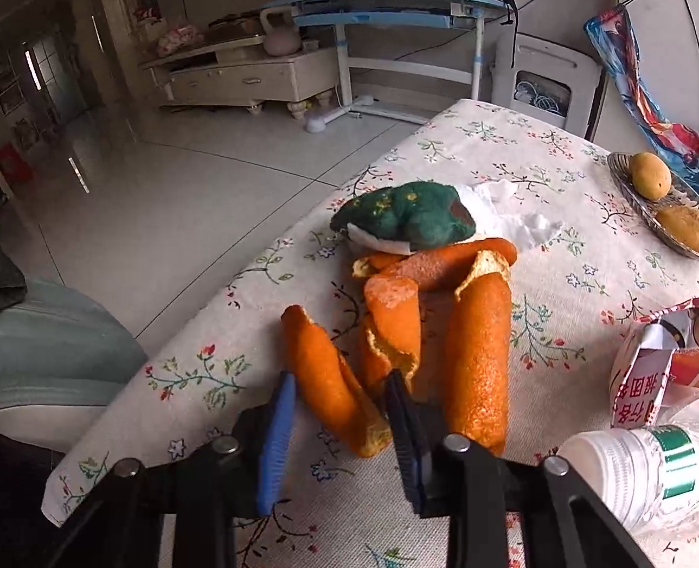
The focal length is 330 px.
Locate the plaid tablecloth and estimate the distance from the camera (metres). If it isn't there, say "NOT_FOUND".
NOT_FOUND
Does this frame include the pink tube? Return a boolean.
False
